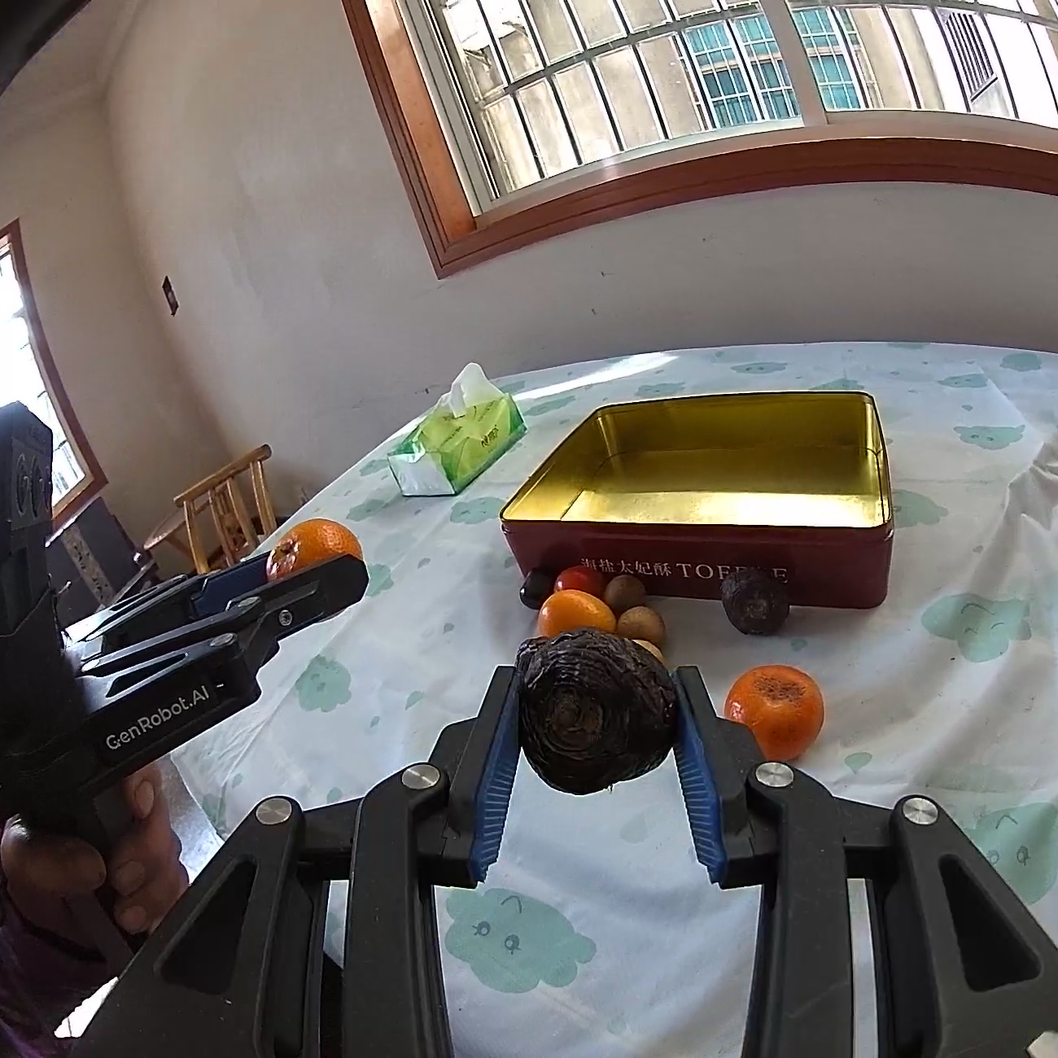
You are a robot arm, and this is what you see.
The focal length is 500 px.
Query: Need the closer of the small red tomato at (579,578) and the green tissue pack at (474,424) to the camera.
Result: the small red tomato
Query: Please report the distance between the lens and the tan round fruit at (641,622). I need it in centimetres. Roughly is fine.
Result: 25 cm
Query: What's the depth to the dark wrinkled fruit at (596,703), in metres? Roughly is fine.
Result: 0.10 m
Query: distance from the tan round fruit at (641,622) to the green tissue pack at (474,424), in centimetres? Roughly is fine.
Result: 34 cm
